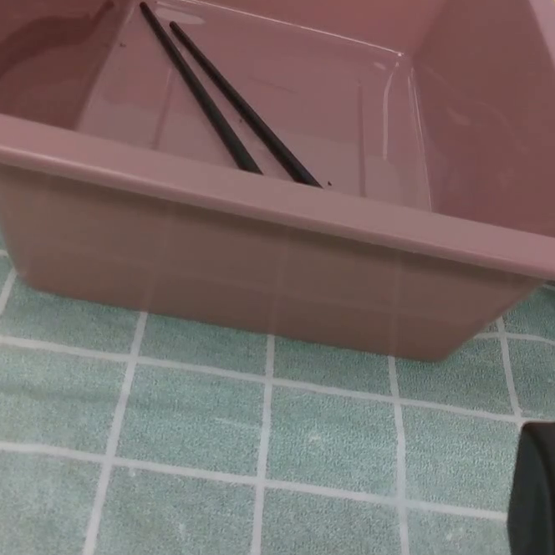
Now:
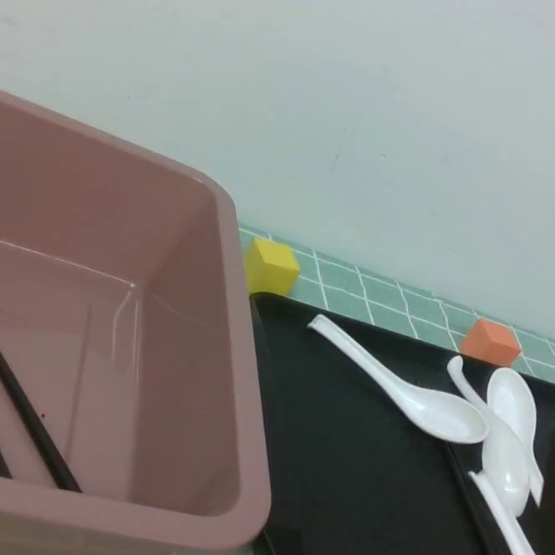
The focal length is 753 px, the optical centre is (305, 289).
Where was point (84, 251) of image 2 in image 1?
[342, 17]
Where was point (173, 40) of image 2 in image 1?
out of view
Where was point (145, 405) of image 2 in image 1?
[438, 173]
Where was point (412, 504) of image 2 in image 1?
out of view
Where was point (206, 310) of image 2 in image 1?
[509, 41]
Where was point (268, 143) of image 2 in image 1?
out of view
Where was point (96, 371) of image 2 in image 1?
[376, 142]
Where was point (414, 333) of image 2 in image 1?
out of view
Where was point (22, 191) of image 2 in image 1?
out of view
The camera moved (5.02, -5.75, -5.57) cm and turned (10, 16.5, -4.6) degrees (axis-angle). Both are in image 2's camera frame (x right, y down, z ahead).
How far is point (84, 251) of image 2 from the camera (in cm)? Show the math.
Match in image 1: (342, 17)
Lens distortion: small
With the camera's turn undone = (342, 17) rotated by (-10, -16.5, 4.6) degrees = (141, 149)
Disparity in y = 149 - 251 = -102 px
Pixels from centre = 149 - 289 = -140 px
Depth = (focal length * move down - pixels from centre * move ahead) / disparity = (753 * (-5.75) - (-140) * (-5.57)) / (-102) = (-4329.75 - 779.8) / (-102) = -5109.55 / (-102) = 50.1 cm
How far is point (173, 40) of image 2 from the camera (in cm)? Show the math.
Match in image 1: out of view, so can't triangulate
Estimated depth ~ 58.4 cm
